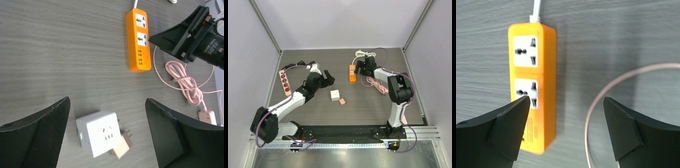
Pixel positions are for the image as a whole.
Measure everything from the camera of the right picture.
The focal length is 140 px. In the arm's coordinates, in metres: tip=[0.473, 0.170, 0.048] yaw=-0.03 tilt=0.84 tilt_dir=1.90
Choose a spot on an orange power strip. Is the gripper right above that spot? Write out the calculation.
Orange power strip: pixel (530, 87)
Going straight down, the gripper lands at: (574, 95)
Gap right in the picture ≈ -0.043 m
Gap up in the picture ≈ 0.013 m
Picture right, in the arm's axes = (cos(yaw), sin(yaw)) = (cos(-0.03), sin(-0.03)) = (1.000, -0.030)
Picture up, in the arm's axes = (-sin(yaw), cos(yaw)) = (0.030, 1.000)
Move = gap right * picture right + gap up * picture up = -0.043 * (1.000, -0.030) + 0.013 * (0.030, 1.000) = (-0.043, 0.014) m
Target = tip + move = (0.473, 0.170) + (-0.043, 0.014) = (0.430, 0.184) m
Length of the move = sqrt((-0.043)^2 + 0.014^2) = 0.045 m
Lined up (within 0.02 m)? 0.045 >= 0.02, so no
